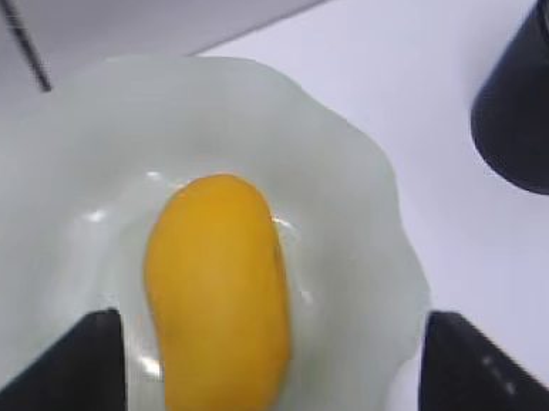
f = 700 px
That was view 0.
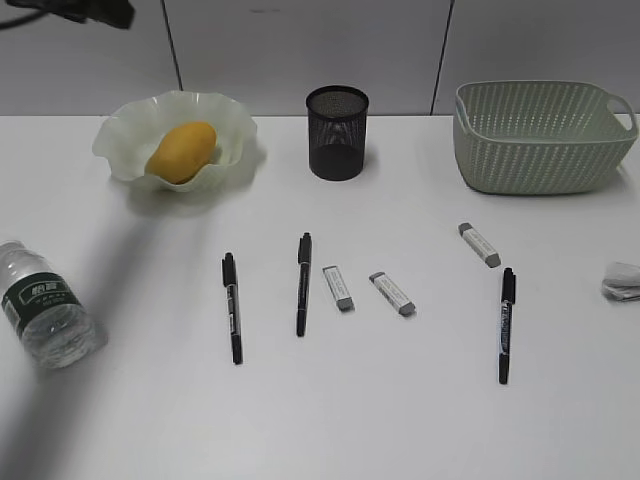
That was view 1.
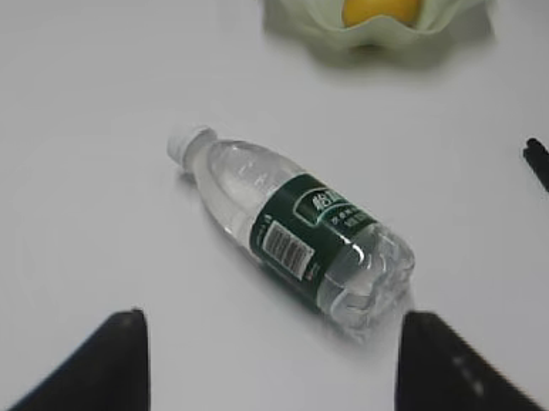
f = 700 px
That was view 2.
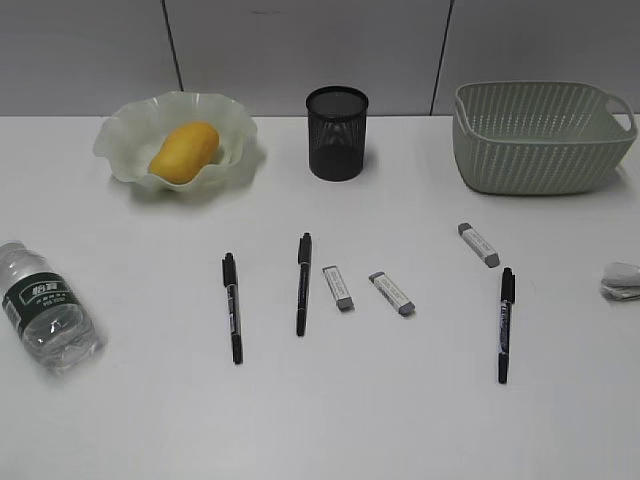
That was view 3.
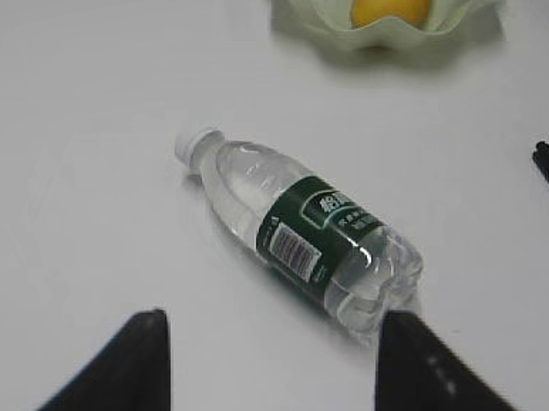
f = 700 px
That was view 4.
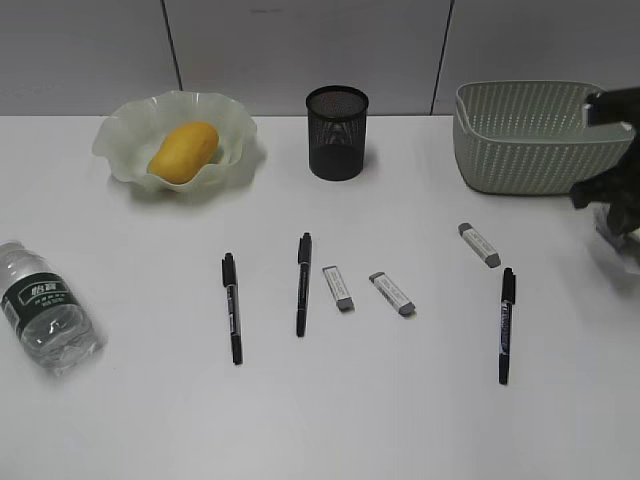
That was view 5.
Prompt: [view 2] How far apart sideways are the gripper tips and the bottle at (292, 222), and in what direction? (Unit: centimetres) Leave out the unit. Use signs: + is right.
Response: 1.6

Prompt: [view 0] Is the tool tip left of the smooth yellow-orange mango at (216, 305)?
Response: No.

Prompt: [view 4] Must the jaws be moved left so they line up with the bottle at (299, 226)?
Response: No.

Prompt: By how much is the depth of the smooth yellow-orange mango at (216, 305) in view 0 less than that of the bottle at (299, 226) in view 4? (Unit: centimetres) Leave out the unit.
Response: 8.0

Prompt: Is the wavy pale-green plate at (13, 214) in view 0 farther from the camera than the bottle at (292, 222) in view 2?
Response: No.

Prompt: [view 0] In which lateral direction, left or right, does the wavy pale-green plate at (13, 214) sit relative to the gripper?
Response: left

